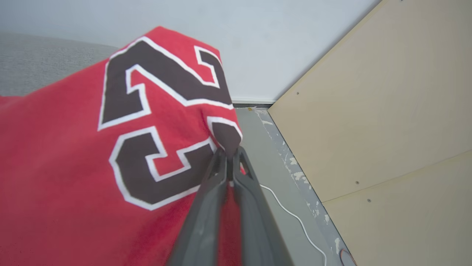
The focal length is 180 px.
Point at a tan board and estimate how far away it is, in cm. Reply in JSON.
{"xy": [372, 115], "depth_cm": 68.2}
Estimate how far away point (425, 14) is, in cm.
50.8
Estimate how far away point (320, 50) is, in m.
0.77
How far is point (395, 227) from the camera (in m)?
0.69
